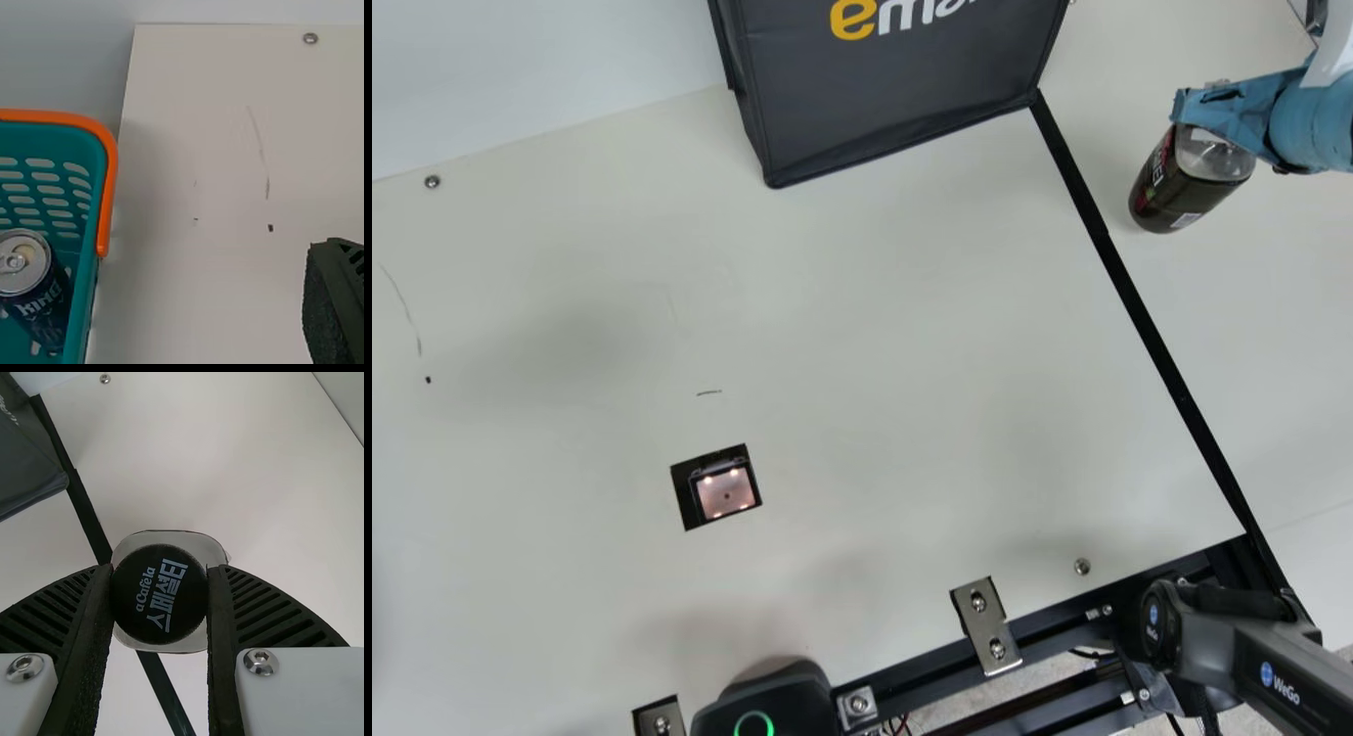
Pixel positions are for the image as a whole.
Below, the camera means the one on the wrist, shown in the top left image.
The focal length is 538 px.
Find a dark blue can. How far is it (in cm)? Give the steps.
Location: (36, 290)
Endpoints: (5, 308), (65, 273)
Apparent span = √((65 - 5)² + (308 - 273)²) = 69 px
Real span ≈ 5.1 cm
Depth = focal length · real span / apparent span = 538 · 5.1 / 69 = 39.8 cm
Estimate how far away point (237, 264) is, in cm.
39.7
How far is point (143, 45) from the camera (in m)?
0.510
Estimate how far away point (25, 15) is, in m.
0.523
